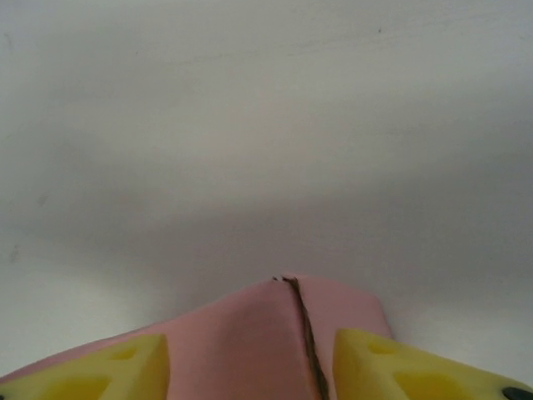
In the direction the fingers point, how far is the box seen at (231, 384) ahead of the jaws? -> 7.2 cm
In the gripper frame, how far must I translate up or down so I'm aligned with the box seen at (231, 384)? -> down by 10.3 cm
